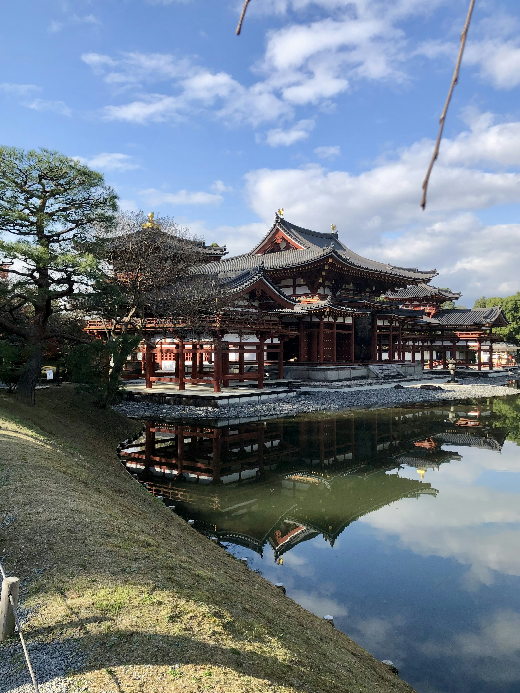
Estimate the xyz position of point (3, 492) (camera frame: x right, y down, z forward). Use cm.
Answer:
(-371, 211, 669)

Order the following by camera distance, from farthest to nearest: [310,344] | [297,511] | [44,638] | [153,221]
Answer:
[310,344]
[153,221]
[297,511]
[44,638]

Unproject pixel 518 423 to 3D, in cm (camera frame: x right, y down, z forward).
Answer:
(1159, 345, 2058)

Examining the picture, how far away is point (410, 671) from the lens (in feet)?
16.7

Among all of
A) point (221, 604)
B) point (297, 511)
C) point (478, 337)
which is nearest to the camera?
point (221, 604)

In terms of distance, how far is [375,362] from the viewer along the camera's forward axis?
34.3 meters

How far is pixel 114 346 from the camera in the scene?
53.4 feet

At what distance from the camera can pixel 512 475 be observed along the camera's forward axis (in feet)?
41.2

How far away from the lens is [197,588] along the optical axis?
4.80 m

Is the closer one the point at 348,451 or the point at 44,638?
the point at 44,638

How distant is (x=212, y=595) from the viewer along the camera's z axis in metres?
4.76

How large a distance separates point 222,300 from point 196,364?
521 centimetres

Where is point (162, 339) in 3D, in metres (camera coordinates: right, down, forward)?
(-5.38, -0.37, 25.62)

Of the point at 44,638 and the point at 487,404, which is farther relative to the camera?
the point at 487,404

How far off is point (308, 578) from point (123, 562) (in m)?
3.45

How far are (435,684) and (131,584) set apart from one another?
3431mm

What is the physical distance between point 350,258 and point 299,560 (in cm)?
3219

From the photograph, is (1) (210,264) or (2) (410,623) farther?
(1) (210,264)

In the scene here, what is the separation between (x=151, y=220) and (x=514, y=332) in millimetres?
53688

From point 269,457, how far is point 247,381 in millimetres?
14079

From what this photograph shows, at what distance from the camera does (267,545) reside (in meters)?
8.31

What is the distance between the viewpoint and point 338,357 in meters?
33.3

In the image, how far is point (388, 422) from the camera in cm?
1983
